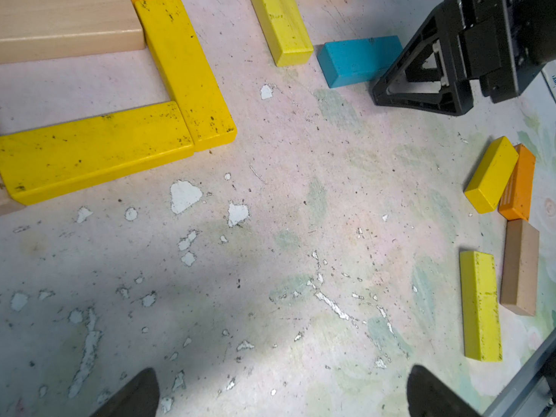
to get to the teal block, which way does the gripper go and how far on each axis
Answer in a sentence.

The move that takes the tool tip to the teal block, in its own frame, is 5.9 centimetres to the right, 10.6 centimetres up and 18.4 centimetres forward.

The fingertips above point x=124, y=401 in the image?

Yes.

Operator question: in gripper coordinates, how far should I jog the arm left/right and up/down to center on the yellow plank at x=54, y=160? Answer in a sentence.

To center the yellow plank at x=54, y=160 on the tool axis, the gripper moves 11.4 centimetres to the left and 5.8 centimetres up.

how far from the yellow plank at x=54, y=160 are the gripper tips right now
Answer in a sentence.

From the end effector fingertips to the yellow plank at x=54, y=160 it is 14.3 centimetres.

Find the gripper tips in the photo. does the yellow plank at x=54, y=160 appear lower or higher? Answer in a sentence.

In the photo, the yellow plank at x=54, y=160 appears higher than the gripper tips.

